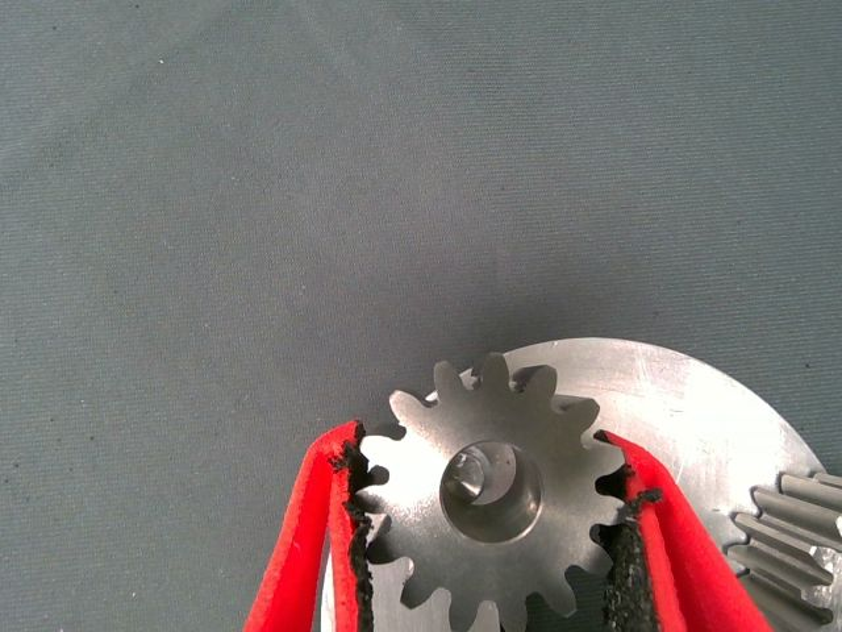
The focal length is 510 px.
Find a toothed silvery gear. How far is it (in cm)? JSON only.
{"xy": [490, 499], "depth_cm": 8.4}
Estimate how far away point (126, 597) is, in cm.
12.6
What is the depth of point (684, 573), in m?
0.07
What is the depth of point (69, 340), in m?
0.13
